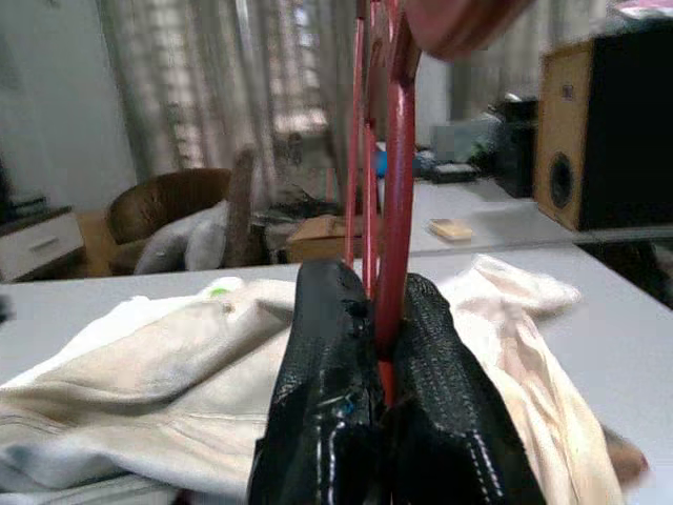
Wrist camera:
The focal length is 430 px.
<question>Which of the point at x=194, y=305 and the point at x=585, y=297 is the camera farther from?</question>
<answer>The point at x=585, y=297.</answer>
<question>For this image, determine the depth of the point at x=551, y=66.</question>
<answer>88.4 centimeters.</answer>
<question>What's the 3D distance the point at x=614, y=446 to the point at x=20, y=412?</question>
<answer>42.2 centimeters.</answer>
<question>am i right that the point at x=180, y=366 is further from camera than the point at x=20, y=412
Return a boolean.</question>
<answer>True</answer>
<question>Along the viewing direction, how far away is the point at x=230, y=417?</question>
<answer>30.3 centimeters.</answer>
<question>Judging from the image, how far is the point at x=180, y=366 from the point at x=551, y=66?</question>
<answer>92.8 centimeters.</answer>
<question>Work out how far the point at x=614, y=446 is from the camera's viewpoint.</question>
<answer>31.3 centimeters.</answer>
